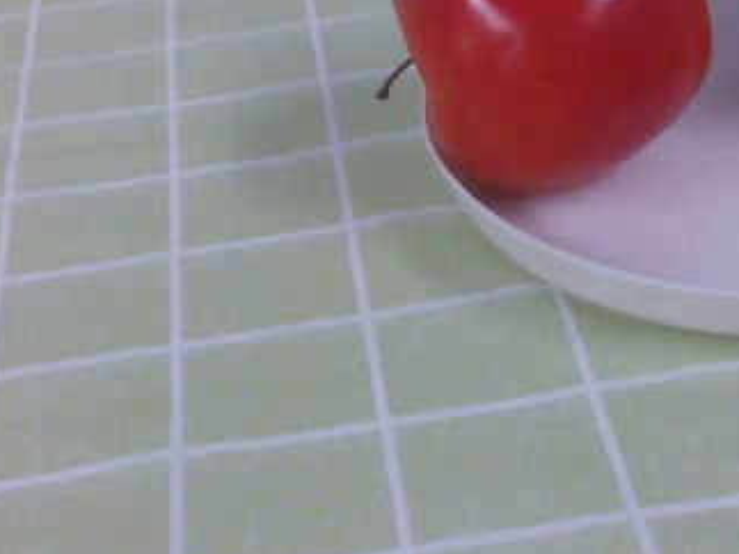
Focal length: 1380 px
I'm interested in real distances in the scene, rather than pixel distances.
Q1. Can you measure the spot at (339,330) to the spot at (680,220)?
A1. about 9.2 centimetres

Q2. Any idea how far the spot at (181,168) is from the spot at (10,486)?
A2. about 12.6 centimetres

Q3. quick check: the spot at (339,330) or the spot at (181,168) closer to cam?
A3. the spot at (339,330)

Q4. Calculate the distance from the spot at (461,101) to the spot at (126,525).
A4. about 12.8 centimetres

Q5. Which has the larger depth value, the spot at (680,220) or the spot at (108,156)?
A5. the spot at (108,156)

